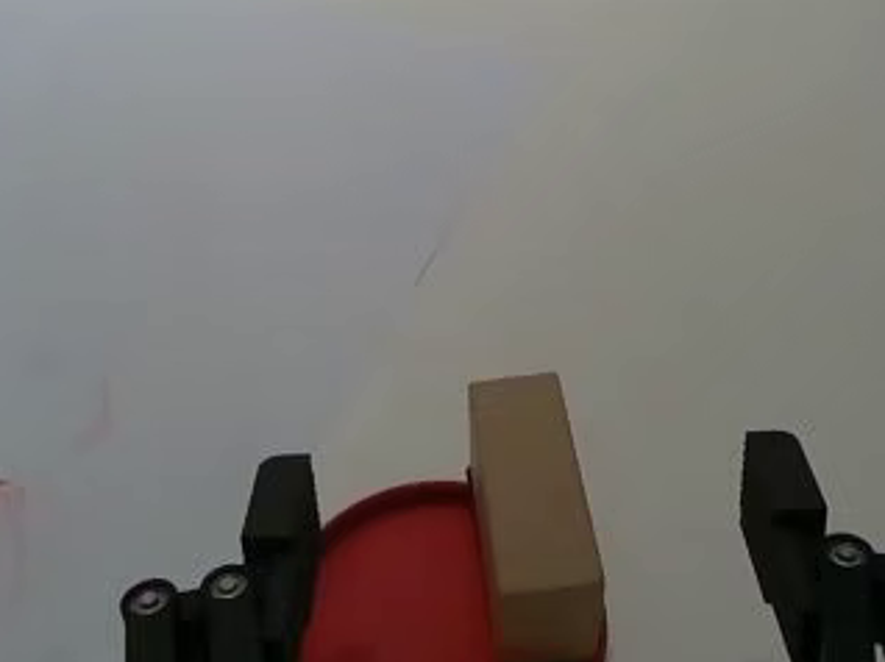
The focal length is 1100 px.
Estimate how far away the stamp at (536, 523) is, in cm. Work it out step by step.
Actual span ≈ 2.0 cm
Endpoints: (480, 532), (590, 515)
Span in the image = √((590 - 480)² + (532 - 515)²) = 111 px
Distance from the camera = focal length · actual span / span in the image = 1100 · 2.0 / 111 = 19.8 cm
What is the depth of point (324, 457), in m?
0.25
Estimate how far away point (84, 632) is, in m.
0.21
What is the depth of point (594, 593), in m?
0.19
